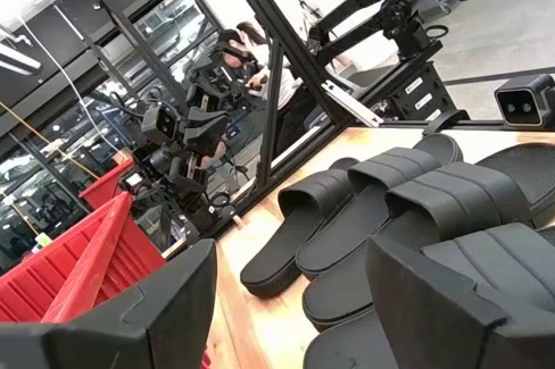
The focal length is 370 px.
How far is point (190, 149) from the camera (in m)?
0.618
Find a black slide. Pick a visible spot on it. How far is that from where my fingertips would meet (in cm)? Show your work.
Where the fingertips would meet: pixel (294, 255), depth ≈ 11.0 cm
Black slide: pixel (392, 168), depth ≈ 41.7 cm
Forward = object depth - fingertip depth = 41.7 - 11.0 = 30.7 cm
Right of the fingertips ≈ 14.0 cm
Down from the fingertips ≈ -4.4 cm
Distance = √(forward² + right² + down²) = √(30.7² + 14.0² + (-4.4)²) = 34.0 cm
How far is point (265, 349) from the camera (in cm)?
39.5
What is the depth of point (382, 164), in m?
0.437
